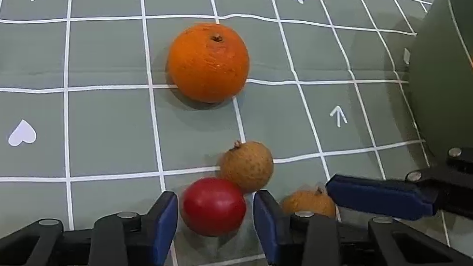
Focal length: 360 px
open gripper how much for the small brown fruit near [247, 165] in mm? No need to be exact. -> 24
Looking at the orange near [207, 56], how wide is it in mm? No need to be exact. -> 43
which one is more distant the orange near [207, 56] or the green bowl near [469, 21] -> green bowl
